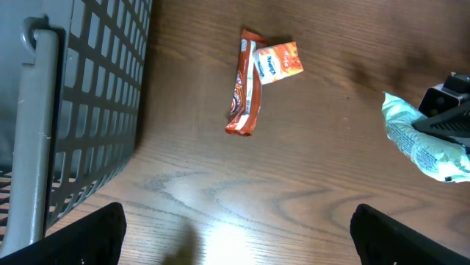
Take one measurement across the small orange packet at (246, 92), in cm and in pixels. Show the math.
Real size ≈ 16.8 cm
Edges: (239, 135), (257, 34)
Size in pixels = √((257 - 239)² + (135 - 34)²) = 103 px
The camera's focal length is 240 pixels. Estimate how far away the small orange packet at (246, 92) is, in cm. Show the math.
Depth = focal length · real size / size in pixels = 240 · 16.8 / 103 = 39.1 cm
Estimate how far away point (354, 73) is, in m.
0.42
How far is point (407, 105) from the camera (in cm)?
27.6
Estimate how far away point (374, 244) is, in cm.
8.2
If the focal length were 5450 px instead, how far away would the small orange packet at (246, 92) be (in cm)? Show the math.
Depth = focal length · real size / size in pixels = 5450 · 16.8 / 103 = 888.9 cm
